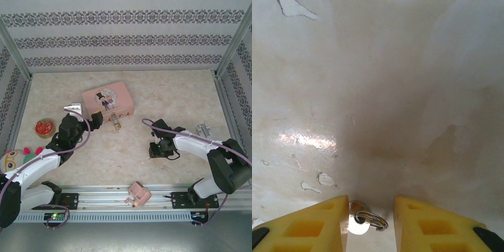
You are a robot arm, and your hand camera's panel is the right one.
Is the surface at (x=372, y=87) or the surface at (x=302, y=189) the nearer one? The surface at (x=372, y=87)
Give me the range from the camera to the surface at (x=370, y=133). Approximately 8.4 centimetres
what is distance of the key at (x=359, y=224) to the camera Approximately 9.9 centimetres
